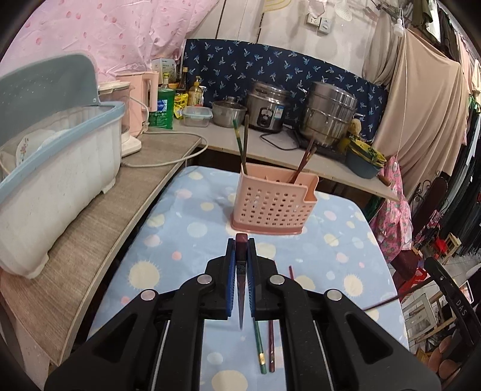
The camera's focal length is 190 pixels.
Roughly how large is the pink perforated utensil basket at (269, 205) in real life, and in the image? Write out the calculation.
Real size ≈ 15.9 cm
Edges: (269, 234), (280, 168)
Size in the image = √((280 - 269)² + (234 - 168)²) = 67 px
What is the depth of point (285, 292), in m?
0.065
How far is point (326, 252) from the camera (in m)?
0.417
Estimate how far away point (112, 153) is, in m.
0.300
